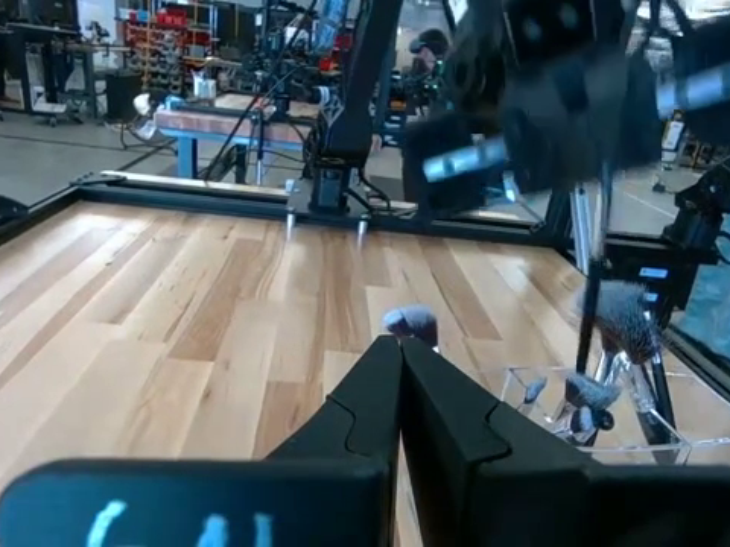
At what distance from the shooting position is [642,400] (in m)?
0.29

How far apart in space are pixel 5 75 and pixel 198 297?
5.17m

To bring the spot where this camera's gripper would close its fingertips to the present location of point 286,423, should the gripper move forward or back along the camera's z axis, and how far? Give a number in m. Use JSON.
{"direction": "forward", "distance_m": 0.233}

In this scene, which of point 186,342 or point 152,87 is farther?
point 152,87

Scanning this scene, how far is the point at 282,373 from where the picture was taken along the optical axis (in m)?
0.40

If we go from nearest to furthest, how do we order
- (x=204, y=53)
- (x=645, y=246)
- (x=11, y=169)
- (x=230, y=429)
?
1. (x=230, y=429)
2. (x=645, y=246)
3. (x=11, y=169)
4. (x=204, y=53)

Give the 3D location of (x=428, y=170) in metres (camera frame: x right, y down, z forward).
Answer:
(0.038, -0.061, 0.295)

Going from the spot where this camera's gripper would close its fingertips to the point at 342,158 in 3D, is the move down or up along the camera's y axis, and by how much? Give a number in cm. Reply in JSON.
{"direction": "up", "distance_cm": 18.8}

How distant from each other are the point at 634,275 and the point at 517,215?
21.2 cm

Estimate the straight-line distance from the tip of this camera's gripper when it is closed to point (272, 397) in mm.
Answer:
277

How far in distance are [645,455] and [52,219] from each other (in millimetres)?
700

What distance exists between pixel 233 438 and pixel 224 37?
4206 millimetres

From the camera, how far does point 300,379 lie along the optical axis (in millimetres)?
391

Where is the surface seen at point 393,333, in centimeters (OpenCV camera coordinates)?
(1.6, 3.4, 28.1)

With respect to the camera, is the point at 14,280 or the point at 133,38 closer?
the point at 14,280

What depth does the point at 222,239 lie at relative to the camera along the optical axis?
0.65 m

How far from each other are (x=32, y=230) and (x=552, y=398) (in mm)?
611

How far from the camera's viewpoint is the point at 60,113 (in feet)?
14.85

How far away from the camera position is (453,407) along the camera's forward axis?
0.237 feet

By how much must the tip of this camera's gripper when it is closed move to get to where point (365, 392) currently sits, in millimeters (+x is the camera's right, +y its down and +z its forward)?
(-9, -2, -33)

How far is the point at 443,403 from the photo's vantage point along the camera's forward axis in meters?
0.07

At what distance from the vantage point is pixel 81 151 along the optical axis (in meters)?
3.98

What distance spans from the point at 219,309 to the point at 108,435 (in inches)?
7.10

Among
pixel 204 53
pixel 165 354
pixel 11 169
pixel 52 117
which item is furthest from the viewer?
pixel 52 117

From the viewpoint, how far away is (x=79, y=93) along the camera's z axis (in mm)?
4351

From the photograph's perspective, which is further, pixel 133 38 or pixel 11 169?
pixel 133 38

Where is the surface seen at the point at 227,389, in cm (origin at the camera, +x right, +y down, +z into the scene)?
(-10.3, 8.7, 36.8)
